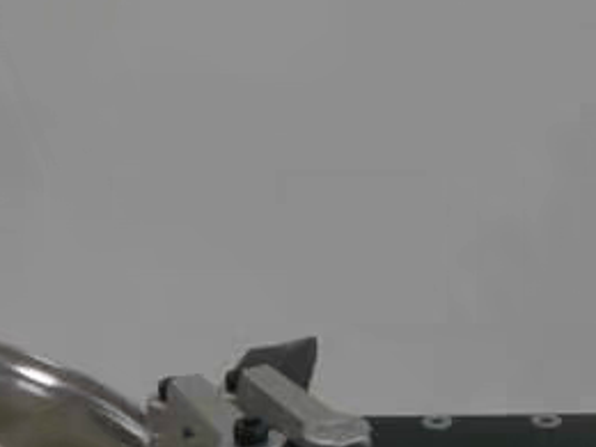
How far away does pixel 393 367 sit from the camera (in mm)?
588

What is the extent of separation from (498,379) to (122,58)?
0.458m

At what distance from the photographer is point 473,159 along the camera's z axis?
1.892 feet

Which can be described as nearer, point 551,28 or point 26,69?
point 551,28

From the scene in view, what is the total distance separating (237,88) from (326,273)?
0.617ft

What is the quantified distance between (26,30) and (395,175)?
430 millimetres

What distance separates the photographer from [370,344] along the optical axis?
599 mm

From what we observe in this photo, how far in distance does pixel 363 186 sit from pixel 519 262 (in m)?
0.143

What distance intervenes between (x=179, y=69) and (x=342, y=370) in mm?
312

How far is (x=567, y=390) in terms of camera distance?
51.8cm

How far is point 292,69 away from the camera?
662 millimetres

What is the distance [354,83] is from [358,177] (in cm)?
8.1

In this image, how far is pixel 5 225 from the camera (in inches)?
30.83

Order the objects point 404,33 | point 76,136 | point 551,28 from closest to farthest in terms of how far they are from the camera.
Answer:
point 551,28, point 404,33, point 76,136

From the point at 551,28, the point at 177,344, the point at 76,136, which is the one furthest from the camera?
the point at 76,136

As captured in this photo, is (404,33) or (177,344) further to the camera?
(177,344)

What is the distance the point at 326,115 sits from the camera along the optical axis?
0.641 meters

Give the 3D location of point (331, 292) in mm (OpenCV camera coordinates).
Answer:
(29, 55, 620)

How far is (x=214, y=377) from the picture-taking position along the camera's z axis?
0.660 m

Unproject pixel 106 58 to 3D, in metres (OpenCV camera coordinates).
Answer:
(-0.178, -0.158, 0.755)

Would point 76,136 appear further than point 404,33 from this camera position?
Yes

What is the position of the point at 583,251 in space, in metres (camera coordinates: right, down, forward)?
(0.206, 0.021, 0.523)

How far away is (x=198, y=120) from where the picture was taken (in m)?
0.699
